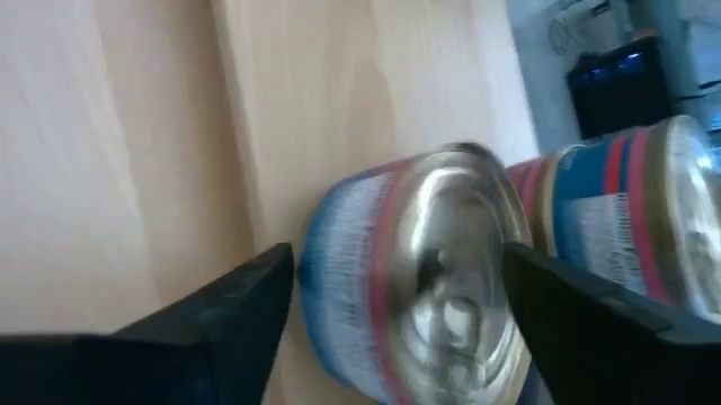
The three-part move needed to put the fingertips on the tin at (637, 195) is 11 cm right, 0 cm up and 6 cm forward.
